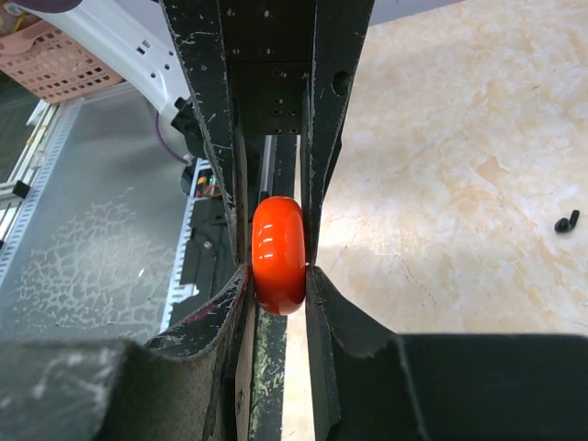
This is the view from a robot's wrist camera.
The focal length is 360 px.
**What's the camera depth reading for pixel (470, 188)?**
16.3 in

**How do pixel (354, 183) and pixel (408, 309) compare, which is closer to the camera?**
pixel (408, 309)

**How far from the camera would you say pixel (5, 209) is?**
27.5 in

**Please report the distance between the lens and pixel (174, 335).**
3.0 in

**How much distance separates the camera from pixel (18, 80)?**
30.2 in

